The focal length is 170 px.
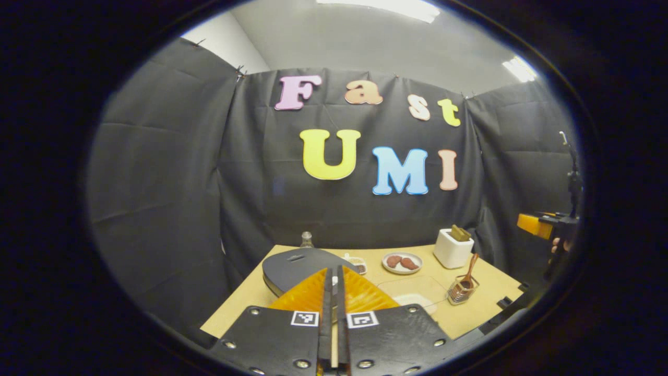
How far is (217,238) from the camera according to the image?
0.824 metres

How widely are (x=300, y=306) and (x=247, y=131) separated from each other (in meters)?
1.133

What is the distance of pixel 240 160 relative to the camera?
3.016ft

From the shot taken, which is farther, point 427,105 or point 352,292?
point 427,105

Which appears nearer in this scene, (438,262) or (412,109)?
(438,262)

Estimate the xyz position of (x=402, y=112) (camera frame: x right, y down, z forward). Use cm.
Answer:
(46.3, -63.2, 95.6)

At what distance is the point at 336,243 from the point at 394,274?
44.1 centimetres

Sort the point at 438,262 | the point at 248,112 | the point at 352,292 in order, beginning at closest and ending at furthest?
the point at 352,292
the point at 438,262
the point at 248,112

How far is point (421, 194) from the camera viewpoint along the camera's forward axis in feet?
3.328

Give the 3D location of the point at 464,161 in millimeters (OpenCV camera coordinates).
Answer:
(1025, -282, 1007)

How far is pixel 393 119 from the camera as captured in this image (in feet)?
3.144

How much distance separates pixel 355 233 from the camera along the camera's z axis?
1.010 meters

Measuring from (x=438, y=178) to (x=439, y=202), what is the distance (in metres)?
0.195

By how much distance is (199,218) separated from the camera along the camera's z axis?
70.4 cm

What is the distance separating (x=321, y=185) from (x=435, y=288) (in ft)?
2.833

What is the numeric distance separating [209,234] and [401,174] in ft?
4.148

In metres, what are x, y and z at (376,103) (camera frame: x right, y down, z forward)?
(0.271, -0.678, 0.938)

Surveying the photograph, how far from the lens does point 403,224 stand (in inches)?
40.30

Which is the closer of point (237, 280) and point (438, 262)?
point (438, 262)

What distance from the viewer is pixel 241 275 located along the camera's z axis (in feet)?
3.239

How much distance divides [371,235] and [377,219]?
12.2 cm

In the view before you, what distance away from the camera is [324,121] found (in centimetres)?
94.0

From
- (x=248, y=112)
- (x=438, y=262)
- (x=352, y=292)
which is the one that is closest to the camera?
(x=352, y=292)
